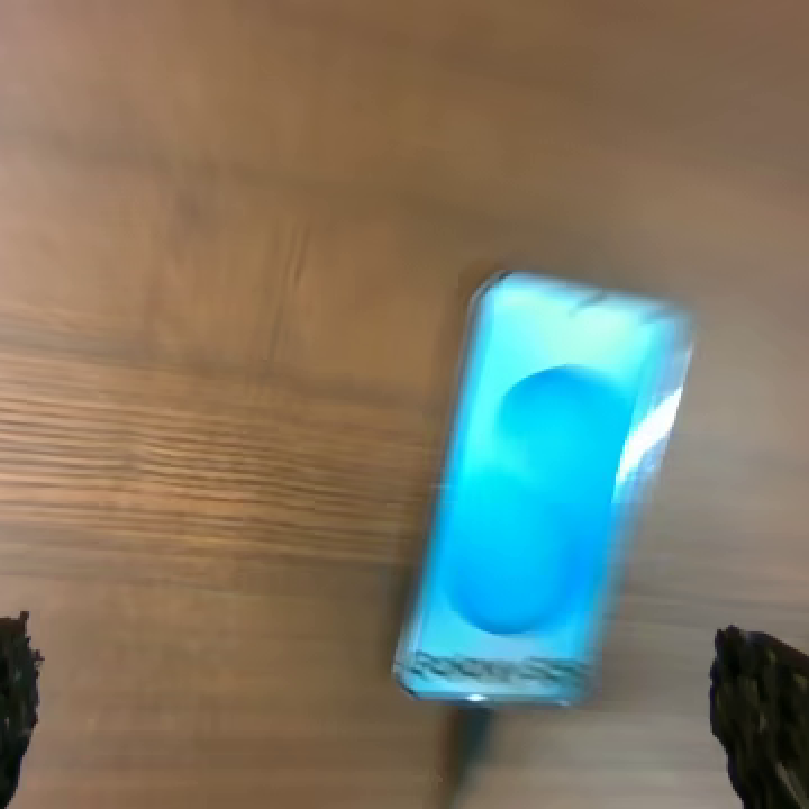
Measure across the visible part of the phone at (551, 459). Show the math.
Physical size ≈ 14.5 cm
Opposite edges: (500, 699), (589, 288)
Apparent size = √((589 - 500)² + (699 - 288)²) = 421 px
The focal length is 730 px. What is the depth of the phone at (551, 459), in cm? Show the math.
Depth = focal length · physical size / apparent size = 730 · 14.5 / 421 = 25.1 cm
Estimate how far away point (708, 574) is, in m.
0.279
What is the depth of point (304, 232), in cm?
21.1
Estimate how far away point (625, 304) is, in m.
0.242
